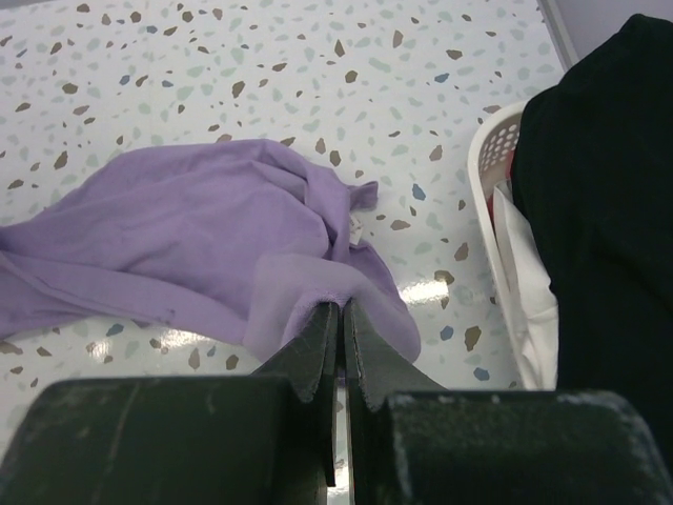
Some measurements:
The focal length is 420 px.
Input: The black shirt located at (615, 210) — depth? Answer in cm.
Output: About 31.0 cm.
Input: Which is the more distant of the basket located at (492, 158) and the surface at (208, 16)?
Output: The surface at (208, 16).
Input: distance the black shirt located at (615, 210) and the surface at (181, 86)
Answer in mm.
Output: About 491 mm.
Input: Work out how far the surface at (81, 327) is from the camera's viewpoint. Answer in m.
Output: About 0.437 m.
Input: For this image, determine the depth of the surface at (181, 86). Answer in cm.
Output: About 51.3 cm.
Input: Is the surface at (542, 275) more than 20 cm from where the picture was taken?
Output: Yes.
